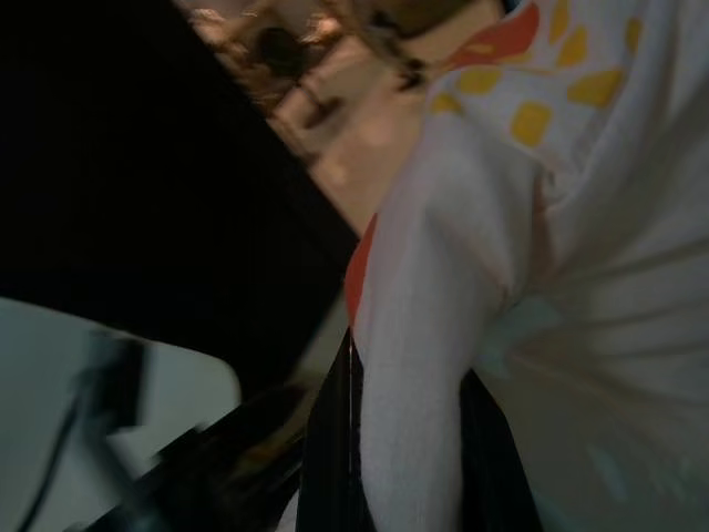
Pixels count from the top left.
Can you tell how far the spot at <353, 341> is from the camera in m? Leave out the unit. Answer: 0.074
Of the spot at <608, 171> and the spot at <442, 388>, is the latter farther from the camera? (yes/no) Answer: No
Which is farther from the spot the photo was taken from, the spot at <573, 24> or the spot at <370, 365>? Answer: spot at <573, 24>
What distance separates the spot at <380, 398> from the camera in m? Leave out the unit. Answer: 0.067
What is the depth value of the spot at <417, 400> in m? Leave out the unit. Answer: 0.066
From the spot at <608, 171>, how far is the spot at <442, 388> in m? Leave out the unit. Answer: 0.056
